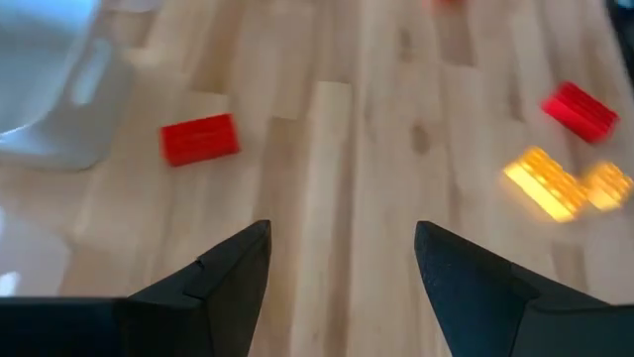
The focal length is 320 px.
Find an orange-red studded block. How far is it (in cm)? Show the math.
Location: (201, 139)
Endpoints: (163, 148), (235, 132)
Apparent size = √((235 - 163)² + (148 - 132)²) = 74 px
Actual size ≈ 6.0 cm
Distance from the camera = focal length · actual size / apparent size = 320 · 6.0 / 74 = 25.9 cm
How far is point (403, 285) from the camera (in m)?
0.265
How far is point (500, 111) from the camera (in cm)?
33.3
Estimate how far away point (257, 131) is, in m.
0.302
